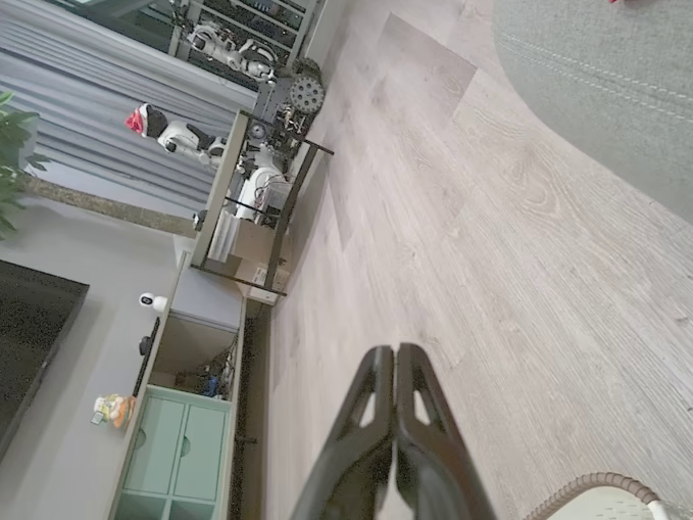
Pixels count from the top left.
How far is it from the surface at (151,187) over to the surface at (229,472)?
8.5 ft
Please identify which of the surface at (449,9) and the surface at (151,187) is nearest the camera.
the surface at (449,9)
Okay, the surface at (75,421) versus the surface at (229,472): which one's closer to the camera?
the surface at (229,472)
